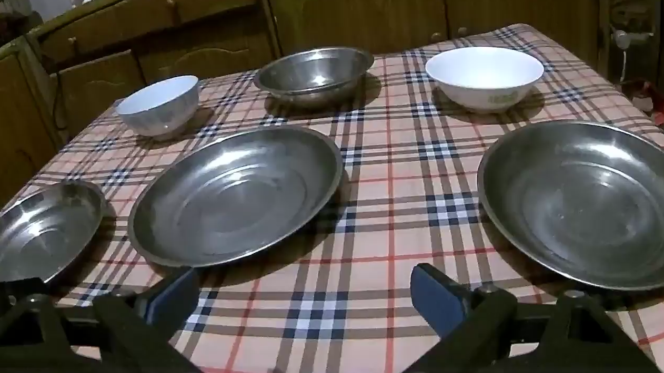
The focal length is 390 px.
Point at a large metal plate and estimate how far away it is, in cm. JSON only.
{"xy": [238, 196], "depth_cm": 38.5}
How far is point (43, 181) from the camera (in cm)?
50.7
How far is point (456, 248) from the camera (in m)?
0.27
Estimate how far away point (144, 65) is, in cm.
92.9
